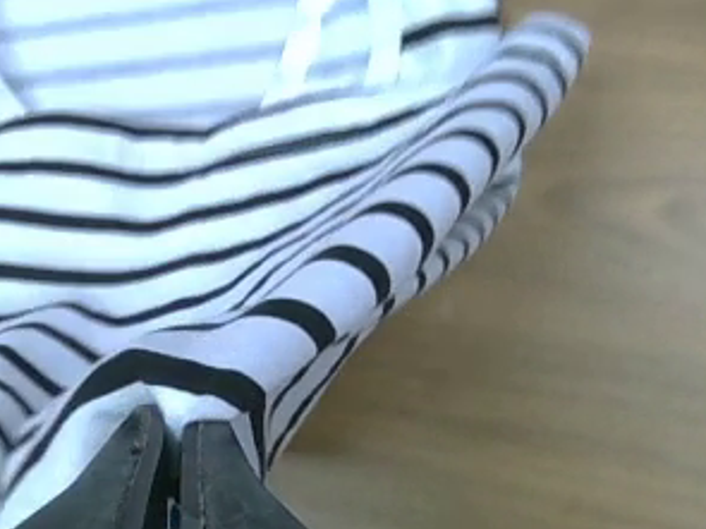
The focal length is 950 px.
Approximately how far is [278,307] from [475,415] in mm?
147

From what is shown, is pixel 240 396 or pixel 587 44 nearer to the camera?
pixel 240 396

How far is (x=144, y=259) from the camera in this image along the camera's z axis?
1.023 feet

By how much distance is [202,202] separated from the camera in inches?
12.29

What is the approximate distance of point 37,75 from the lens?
331mm

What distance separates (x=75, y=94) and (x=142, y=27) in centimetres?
3.3

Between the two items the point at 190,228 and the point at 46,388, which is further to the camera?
the point at 190,228

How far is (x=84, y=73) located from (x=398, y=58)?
0.111 meters

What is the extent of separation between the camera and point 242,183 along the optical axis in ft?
1.019

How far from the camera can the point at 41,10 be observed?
1.092ft

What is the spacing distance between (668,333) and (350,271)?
14.5cm

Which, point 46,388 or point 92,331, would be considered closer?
point 46,388

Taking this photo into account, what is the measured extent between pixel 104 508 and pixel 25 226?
0.240m

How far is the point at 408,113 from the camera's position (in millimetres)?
301

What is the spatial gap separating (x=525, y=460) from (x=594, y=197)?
84 mm

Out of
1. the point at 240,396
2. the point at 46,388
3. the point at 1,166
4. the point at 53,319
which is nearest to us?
the point at 240,396

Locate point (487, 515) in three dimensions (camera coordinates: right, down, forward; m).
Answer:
(0.041, 0.078, 0.300)

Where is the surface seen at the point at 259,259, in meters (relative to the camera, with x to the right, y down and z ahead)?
(-0.030, -0.001, 0.303)

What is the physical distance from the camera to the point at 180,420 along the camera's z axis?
137 mm

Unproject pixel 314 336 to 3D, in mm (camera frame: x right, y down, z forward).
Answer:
(-7, 13, 170)

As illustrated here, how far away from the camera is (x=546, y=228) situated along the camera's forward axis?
306 mm

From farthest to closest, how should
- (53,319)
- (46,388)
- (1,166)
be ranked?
1. (1,166)
2. (53,319)
3. (46,388)

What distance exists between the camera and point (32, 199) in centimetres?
31.8
